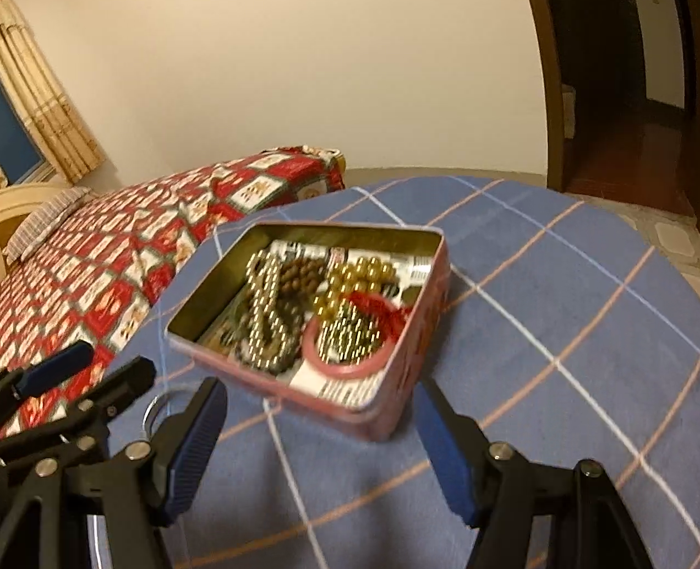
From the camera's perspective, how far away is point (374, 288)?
269 mm

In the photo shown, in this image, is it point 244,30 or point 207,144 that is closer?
point 244,30

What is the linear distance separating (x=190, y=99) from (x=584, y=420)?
2.15 m

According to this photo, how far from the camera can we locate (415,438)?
0.18 metres

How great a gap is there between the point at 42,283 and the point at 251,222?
2.771 ft

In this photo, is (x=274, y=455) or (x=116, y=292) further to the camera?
(x=116, y=292)

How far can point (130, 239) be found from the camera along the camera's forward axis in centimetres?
52.2

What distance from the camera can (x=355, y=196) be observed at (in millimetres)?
387

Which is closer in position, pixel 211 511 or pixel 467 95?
pixel 211 511

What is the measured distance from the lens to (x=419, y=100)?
1.20 m

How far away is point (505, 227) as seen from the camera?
282mm

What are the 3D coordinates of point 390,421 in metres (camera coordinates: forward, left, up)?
(0.184, -0.025, -0.079)

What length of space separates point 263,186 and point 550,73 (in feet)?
3.67

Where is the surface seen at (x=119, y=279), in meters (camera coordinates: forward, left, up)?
(0.440, 0.359, 0.011)

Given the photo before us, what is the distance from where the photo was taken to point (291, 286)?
0.26 meters

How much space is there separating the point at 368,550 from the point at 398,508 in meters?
0.03

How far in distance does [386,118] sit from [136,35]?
1634 millimetres

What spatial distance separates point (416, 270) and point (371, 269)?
3.8cm

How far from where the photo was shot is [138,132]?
190.5cm

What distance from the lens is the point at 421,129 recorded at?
1.30 meters

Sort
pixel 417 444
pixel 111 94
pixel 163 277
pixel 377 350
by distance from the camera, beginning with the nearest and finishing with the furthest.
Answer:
pixel 417 444, pixel 377 350, pixel 163 277, pixel 111 94

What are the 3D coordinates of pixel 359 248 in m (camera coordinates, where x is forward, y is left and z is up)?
(0.300, -0.008, 0.032)

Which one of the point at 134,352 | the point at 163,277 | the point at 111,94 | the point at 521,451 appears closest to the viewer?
the point at 521,451
